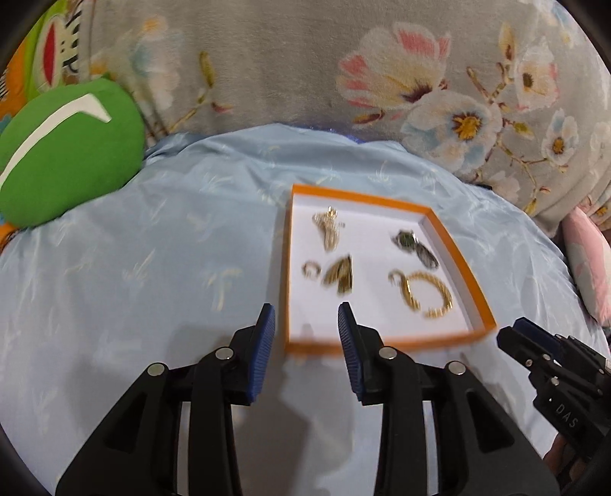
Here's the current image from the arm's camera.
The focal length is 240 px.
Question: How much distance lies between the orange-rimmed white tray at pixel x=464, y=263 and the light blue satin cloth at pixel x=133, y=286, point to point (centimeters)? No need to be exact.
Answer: About 35 centimeters.

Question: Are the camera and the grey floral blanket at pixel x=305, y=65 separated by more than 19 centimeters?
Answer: Yes.

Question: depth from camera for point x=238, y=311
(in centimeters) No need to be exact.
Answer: About 18 centimeters.

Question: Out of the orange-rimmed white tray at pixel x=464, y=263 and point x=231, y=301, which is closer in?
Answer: Point x=231, y=301.

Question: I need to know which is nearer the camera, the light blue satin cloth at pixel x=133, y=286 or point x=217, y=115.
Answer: The light blue satin cloth at pixel x=133, y=286.

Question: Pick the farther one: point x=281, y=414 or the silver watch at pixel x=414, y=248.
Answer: The silver watch at pixel x=414, y=248.

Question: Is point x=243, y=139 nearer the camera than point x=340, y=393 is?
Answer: No.

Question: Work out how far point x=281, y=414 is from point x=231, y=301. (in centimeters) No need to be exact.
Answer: About 10 centimeters.

